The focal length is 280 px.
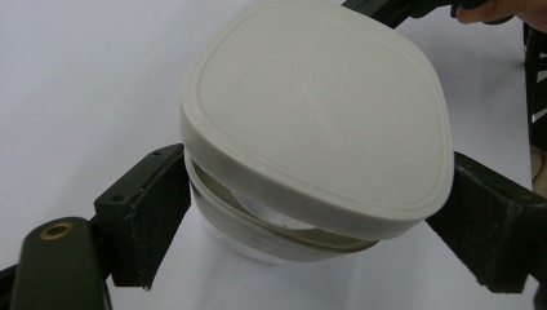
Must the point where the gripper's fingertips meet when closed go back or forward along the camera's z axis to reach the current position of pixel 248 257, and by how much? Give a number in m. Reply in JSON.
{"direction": "forward", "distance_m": 0.059}

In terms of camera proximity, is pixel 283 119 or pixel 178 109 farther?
pixel 178 109

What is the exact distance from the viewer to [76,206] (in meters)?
0.17

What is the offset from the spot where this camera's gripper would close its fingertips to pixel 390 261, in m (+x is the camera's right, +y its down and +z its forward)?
(0.068, 0.065, 0.072)

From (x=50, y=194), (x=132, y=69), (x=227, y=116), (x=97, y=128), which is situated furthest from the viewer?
(x=132, y=69)

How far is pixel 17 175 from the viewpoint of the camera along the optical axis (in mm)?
168

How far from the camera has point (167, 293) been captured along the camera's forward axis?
157mm

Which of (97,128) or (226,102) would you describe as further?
(97,128)

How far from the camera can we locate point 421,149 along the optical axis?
0.07 meters

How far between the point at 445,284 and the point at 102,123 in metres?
0.26

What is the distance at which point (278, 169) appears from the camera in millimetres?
62

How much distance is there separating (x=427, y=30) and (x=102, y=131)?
1.002 feet

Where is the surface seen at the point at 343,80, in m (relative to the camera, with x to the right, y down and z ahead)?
(0.020, -0.021, 0.078)

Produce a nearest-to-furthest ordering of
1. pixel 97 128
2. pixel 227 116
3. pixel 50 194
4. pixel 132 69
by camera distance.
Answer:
pixel 227 116 → pixel 50 194 → pixel 97 128 → pixel 132 69

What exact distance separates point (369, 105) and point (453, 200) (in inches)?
1.45

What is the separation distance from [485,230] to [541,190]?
11.63 inches

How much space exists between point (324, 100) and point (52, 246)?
7.1 cm

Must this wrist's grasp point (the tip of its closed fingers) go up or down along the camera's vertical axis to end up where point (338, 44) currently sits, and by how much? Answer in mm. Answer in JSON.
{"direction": "up", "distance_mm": 40}

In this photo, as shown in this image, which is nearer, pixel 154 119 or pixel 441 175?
pixel 441 175

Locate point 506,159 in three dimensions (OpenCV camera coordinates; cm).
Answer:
(19.8, 0.4, 23.4)

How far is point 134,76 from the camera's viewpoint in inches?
8.18

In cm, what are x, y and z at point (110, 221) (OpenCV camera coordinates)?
(-3.8, 1.6, 6.6)

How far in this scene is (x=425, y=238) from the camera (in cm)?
19.5

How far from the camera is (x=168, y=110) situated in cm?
20.1

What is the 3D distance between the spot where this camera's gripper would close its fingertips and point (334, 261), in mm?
95

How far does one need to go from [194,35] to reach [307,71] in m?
0.19

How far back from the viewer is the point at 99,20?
8.73 inches
